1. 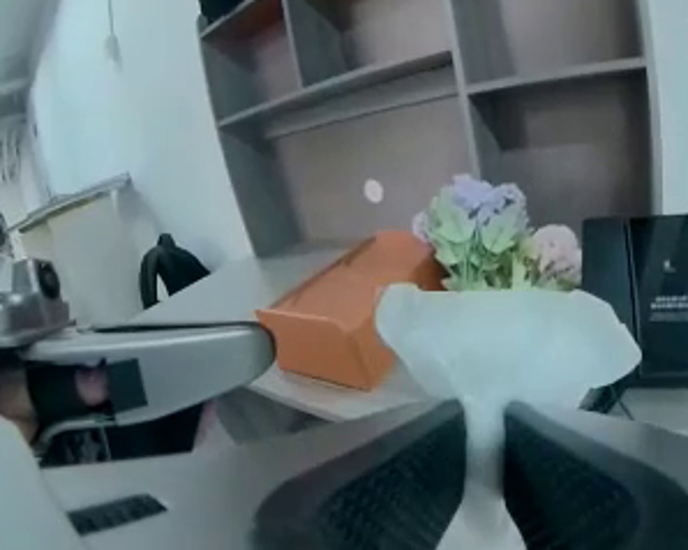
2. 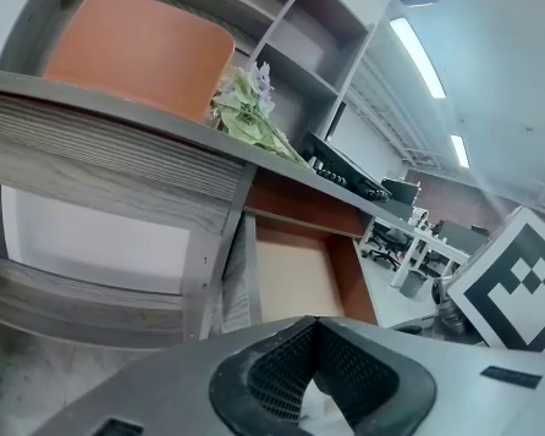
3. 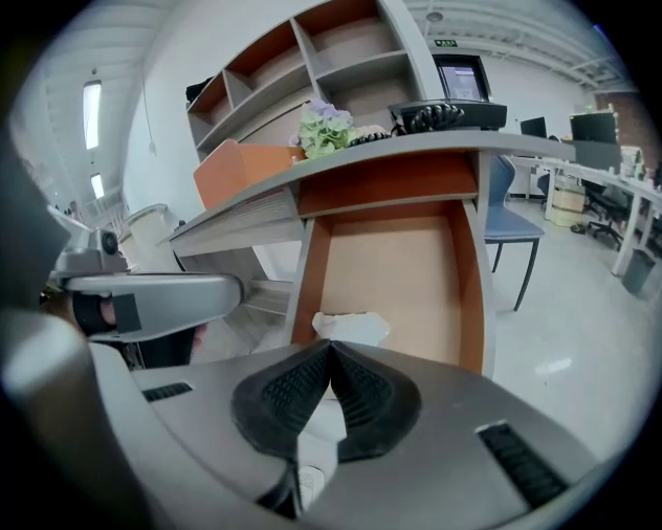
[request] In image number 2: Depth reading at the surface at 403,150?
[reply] approximately 156.9 inches
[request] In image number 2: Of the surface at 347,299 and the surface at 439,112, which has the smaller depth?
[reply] the surface at 347,299
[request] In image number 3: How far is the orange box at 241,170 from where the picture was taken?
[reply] approximately 7.3 inches
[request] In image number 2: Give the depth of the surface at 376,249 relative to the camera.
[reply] approximately 126.6 inches
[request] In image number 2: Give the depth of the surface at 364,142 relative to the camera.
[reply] approximately 157.0 inches
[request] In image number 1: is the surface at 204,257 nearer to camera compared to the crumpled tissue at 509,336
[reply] no
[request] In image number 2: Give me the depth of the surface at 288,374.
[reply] approximately 3.0 inches
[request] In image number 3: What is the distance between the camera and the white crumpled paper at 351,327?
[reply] approximately 7.1 inches
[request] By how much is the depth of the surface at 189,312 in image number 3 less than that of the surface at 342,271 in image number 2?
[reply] 8.6 inches
